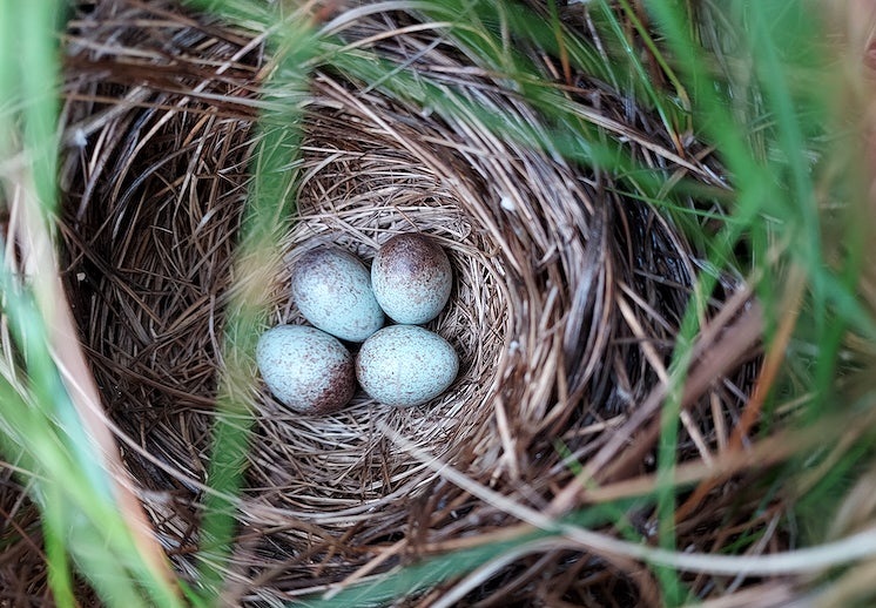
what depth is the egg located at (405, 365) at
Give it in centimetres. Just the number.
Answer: 20.1
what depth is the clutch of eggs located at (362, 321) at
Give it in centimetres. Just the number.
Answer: 21.3
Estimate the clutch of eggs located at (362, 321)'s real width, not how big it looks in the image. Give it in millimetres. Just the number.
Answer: 42
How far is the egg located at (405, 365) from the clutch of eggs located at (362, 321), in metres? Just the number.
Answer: 0.017
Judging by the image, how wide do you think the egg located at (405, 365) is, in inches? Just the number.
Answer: 0.6
